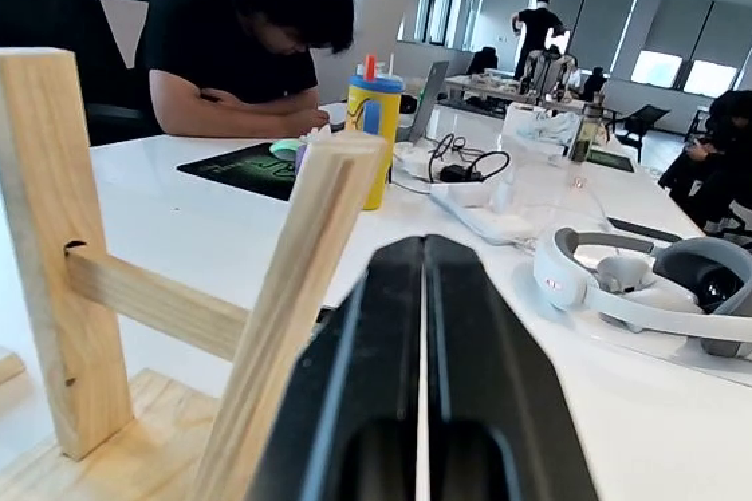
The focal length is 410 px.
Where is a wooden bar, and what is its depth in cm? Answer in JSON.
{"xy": [32, 105], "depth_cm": 18.6}
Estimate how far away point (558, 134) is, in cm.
158.5
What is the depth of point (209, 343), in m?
0.199
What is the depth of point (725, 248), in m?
0.504
